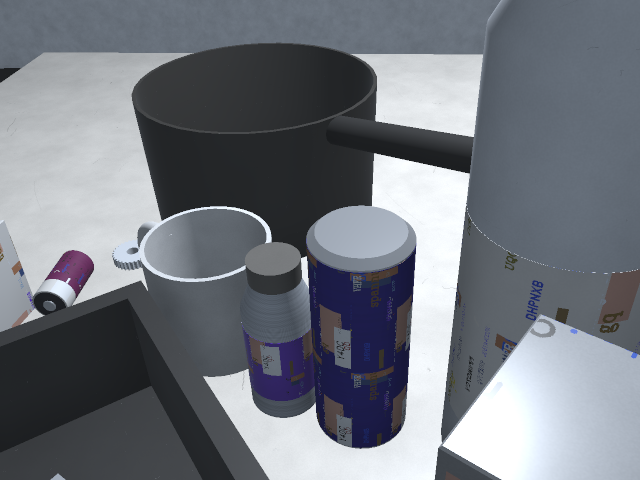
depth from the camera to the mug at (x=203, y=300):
37 centimetres.
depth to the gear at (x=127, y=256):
51 centimetres.
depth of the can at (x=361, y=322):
30 centimetres.
